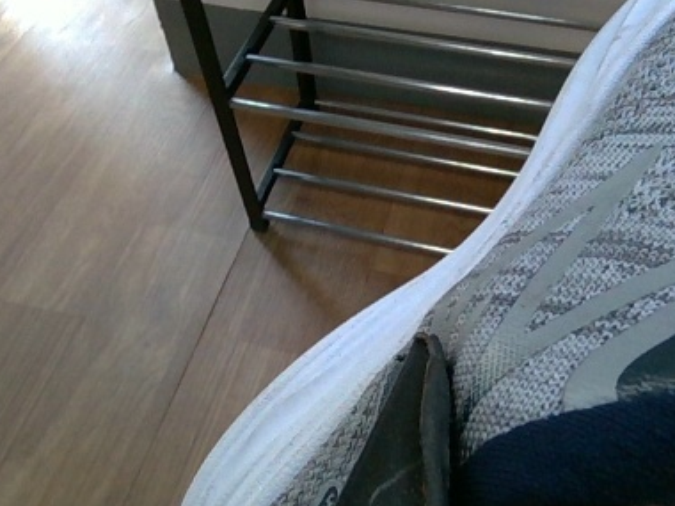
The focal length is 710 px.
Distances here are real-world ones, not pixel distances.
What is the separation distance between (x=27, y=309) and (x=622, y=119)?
0.755 m

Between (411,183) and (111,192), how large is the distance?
0.357m

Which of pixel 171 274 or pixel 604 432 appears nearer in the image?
pixel 604 432

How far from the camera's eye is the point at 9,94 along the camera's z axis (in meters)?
0.996

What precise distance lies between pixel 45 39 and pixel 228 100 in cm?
53.3

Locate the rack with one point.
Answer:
(404, 4)

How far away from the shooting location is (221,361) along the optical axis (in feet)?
2.322

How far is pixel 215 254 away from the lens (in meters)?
0.787

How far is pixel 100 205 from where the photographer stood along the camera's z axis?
84.9 cm

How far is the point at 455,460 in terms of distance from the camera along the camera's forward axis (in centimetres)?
7.2

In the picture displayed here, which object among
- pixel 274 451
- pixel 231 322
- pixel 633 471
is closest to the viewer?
pixel 633 471

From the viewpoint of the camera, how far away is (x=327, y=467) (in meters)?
0.104

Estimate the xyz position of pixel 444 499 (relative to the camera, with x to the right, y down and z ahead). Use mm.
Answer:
(10, 23, 67)

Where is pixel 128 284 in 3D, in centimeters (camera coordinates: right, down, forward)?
(-22.1, 3.3, 77.4)

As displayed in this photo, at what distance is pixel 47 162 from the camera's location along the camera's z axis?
90.5cm

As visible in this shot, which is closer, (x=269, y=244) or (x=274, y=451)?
(x=274, y=451)

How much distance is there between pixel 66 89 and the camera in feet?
3.238

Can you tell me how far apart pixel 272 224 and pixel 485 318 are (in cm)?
72.4
